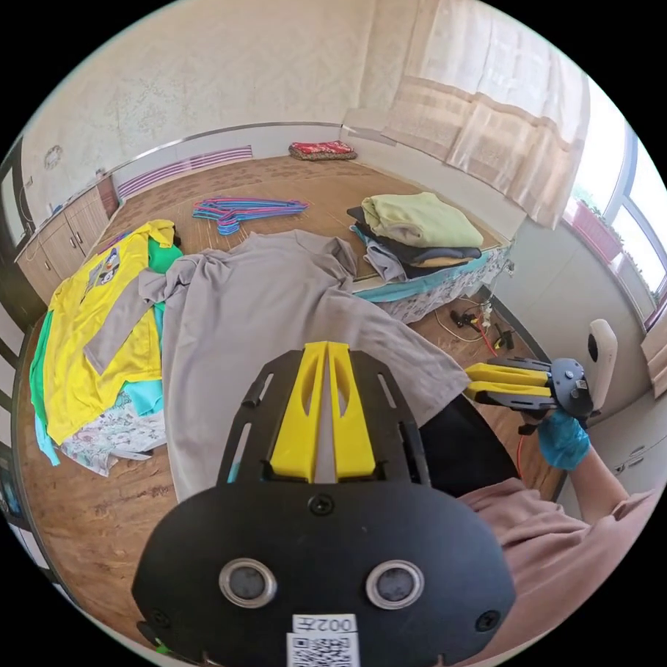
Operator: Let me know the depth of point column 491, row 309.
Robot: roughly 125.2 centimeters
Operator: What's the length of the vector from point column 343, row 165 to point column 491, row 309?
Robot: roughly 162.2 centimeters
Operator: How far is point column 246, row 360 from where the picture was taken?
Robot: roughly 30.9 centimeters
